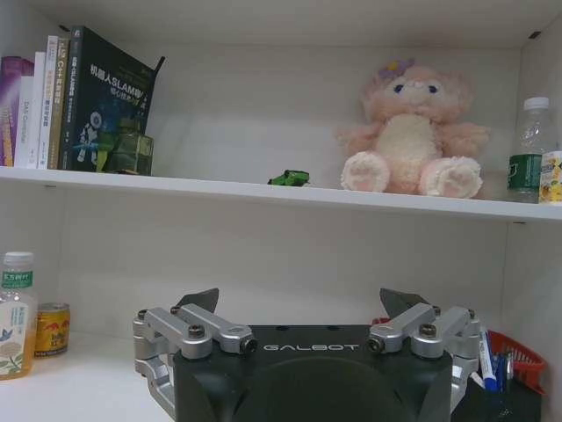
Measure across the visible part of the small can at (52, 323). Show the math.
Actual size ≈ 9.9 cm
Edge pixels: (50, 355), (55, 302)
Apparent size = √((55 − 50)² + (355 − 302)²) = 53 px
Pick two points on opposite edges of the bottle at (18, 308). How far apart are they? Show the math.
Actual size ≈ 20.4 cm
Edge pixels: (18, 252), (18, 376)
Apparent size = 376 − 252 = 124 px
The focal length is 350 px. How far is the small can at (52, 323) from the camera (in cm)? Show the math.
Depth = focal length × actual size ÷ apparent size = 350 × 9.9 ÷ 53 = 65.4 cm
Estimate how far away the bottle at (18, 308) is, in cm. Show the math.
Depth = focal length × actual size ÷ apparent size = 350 × 20.4 ÷ 124 = 57.6 cm
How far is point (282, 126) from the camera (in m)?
0.733
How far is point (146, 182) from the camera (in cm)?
51.7
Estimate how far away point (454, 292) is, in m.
0.684
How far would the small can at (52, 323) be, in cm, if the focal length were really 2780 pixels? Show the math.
Depth = focal length × actual size ÷ apparent size = 2780 × 9.9 ÷ 53 = 519.3 cm
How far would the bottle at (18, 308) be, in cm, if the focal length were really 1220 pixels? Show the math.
Depth = focal length × actual size ÷ apparent size = 1220 × 20.4 ÷ 124 = 200.7 cm
